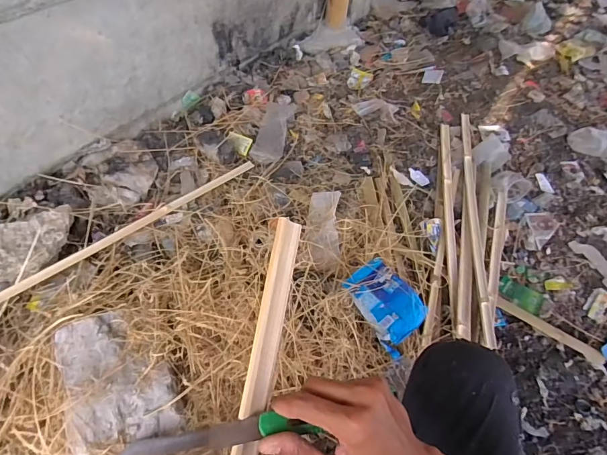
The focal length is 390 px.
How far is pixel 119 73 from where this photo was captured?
3.570 ft

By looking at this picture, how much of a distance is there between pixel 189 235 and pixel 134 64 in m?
0.515

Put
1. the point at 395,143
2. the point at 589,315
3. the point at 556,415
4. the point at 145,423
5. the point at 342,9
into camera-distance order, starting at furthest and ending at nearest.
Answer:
the point at 342,9
the point at 395,143
the point at 589,315
the point at 556,415
the point at 145,423

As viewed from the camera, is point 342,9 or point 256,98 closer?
point 256,98

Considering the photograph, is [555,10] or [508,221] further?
[555,10]

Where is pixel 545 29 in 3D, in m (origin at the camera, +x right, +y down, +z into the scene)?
(1.058, -0.868, 1.700)

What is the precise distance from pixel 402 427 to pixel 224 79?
134.8cm

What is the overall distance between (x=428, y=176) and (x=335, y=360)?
692 mm

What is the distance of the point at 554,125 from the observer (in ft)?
4.475

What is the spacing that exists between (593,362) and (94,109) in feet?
4.773

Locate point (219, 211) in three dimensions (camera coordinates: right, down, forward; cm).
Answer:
(-24.2, -4.7, 111.7)

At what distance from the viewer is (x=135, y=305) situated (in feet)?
2.763

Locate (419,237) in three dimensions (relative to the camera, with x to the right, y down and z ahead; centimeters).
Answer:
(32.1, 2.9, 107.9)

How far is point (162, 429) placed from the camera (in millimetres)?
722

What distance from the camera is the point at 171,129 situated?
1.302 meters

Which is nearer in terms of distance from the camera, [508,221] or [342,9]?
[508,221]

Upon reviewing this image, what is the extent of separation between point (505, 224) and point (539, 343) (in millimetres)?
358

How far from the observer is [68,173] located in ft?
3.556

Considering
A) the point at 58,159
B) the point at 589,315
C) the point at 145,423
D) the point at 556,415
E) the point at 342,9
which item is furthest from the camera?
the point at 342,9

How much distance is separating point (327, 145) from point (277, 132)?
0.174m

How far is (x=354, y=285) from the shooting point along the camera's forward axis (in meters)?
0.911

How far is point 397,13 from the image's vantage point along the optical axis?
179.8 centimetres

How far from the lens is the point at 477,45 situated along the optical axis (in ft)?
5.317
